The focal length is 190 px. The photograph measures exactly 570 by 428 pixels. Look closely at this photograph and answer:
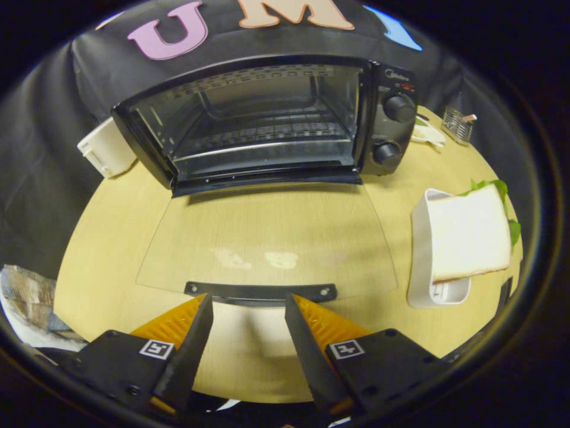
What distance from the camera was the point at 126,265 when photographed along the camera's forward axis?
21.2 cm

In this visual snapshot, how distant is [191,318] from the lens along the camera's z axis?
0.095 m

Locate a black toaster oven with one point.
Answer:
[263, 118]

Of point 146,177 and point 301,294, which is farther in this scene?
point 146,177

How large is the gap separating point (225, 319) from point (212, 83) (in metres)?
0.278

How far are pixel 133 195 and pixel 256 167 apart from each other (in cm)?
29.7

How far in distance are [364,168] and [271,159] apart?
125 millimetres

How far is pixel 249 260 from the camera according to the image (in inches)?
8.28

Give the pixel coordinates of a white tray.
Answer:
(420, 256)

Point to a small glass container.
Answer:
(456,125)

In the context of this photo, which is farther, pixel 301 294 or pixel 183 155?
pixel 183 155

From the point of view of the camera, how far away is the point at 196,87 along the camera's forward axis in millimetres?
145

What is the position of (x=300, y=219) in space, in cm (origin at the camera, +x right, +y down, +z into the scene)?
(2.0, 0.8, 24.3)

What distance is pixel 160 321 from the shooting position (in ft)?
0.270

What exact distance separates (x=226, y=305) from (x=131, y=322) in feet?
0.476

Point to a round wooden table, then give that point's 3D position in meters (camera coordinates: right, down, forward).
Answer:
(108, 249), at (-0.310, 0.070, 0.235)

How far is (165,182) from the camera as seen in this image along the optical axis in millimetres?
246

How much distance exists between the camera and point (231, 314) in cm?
16.8

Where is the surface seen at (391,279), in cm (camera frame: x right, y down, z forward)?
(11.9, 7.8, 17.8)

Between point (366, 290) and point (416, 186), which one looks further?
point (416, 186)

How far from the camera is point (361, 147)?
0.693 ft
